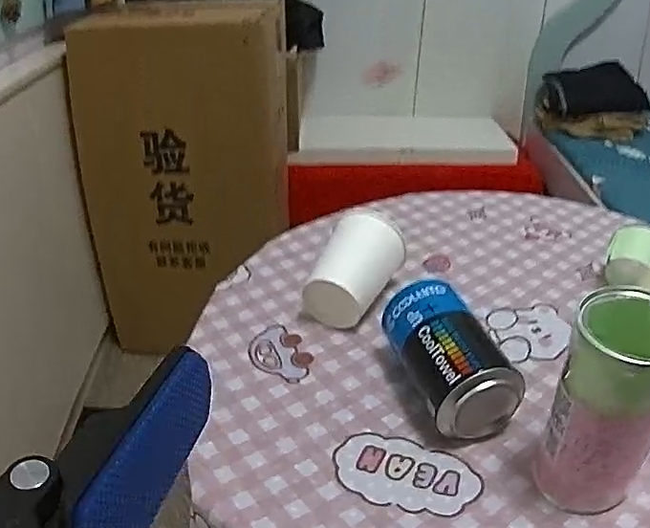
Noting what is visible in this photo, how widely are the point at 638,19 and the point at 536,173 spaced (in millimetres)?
689

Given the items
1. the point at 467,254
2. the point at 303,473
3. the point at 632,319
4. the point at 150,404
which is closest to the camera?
the point at 150,404

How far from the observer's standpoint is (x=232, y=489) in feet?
1.150

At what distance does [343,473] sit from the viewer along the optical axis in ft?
1.185

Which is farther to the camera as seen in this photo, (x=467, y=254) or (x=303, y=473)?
(x=467, y=254)

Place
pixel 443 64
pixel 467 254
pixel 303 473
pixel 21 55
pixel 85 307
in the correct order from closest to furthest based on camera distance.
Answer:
1. pixel 303 473
2. pixel 467 254
3. pixel 21 55
4. pixel 85 307
5. pixel 443 64

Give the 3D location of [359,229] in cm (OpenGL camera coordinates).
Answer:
(3.0, 3.0, -49.7)

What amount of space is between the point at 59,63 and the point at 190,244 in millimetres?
488

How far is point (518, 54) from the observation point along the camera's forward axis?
173.1 centimetres

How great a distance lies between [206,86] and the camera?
1092 mm

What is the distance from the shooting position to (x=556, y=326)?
1.561 ft

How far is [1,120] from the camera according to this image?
0.897m

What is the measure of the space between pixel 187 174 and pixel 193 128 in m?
0.104

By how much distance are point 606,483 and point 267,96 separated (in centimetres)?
98.7

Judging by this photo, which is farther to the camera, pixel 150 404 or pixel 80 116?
pixel 80 116

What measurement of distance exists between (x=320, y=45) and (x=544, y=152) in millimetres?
745

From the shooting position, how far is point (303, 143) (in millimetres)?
1638

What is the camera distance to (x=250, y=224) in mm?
1272

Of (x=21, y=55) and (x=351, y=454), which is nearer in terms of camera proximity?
(x=351, y=454)

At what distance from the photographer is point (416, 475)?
0.357 m

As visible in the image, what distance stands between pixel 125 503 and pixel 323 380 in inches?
13.96

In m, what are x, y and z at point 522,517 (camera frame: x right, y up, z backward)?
(0.112, -0.159, -0.321)

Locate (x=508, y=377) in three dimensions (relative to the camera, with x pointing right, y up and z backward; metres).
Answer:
(0.112, -0.073, -0.352)
